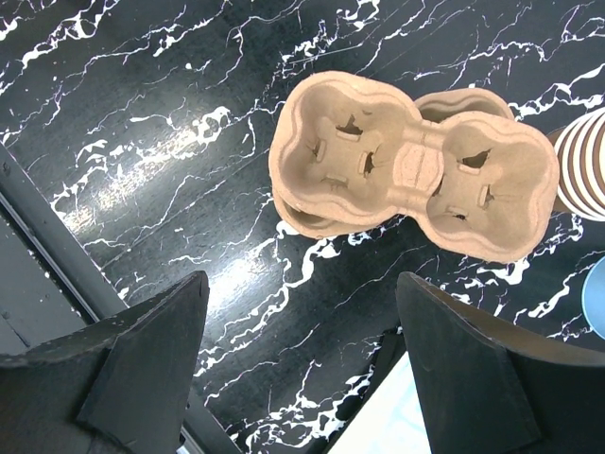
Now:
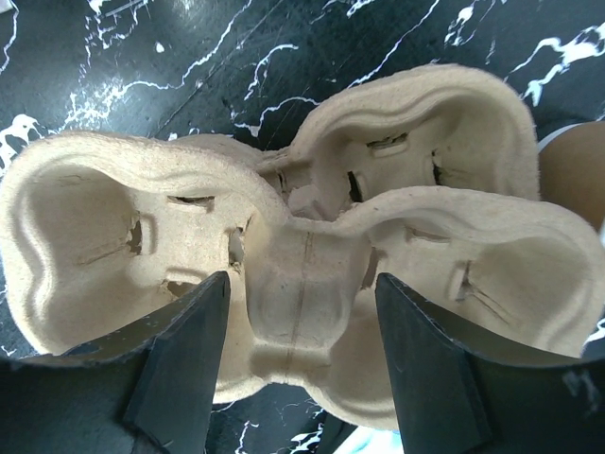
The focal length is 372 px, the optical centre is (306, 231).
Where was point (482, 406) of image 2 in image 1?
on the gripper
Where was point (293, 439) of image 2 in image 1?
[348, 382]
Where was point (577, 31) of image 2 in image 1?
[524, 101]
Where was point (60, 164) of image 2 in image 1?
[325, 84]
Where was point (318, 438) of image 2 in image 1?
[368, 381]
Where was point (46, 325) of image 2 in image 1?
[284, 168]
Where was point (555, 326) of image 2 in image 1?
[538, 190]
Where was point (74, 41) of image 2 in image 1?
[267, 72]
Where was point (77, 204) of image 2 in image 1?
[308, 114]
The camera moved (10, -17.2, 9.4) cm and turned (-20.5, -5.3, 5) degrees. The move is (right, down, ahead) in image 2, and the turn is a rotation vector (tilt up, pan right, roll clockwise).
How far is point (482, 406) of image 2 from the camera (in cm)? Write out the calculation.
In image 1: it moves with the camera, so can't triangulate
Depth ≈ 5.9 cm
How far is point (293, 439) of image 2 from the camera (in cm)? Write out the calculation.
In image 1: (348, 382)
Lens distortion: small
With the camera's turn undone = (348, 382) rotated by (20.5, 5.3, -5) degrees = (386, 237)
Shift in y = 237 − 439 = -202 px
Pixels from centre = 237 − 231 = 6 px
Depth = (focal length × move down − pixels from centre × move ahead) ÷ shift = (372 × (-17.2) − 6 × 9.4) ÷ (-202) = (-6398.4 − 56.4) ÷ (-202) = -6454.8 ÷ (-202) = 32.0 cm
